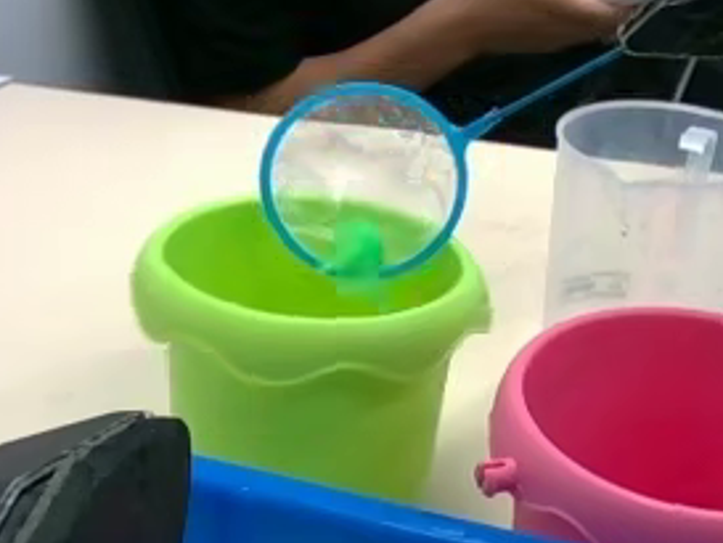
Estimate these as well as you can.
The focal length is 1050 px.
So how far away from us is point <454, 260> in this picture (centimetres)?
36.0 centimetres
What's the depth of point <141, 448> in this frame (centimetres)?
8.6 centimetres
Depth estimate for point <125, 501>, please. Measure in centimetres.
8.1 centimetres
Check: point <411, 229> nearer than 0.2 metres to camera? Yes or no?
No
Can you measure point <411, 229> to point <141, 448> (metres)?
0.278 metres
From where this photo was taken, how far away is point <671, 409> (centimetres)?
33.9 centimetres
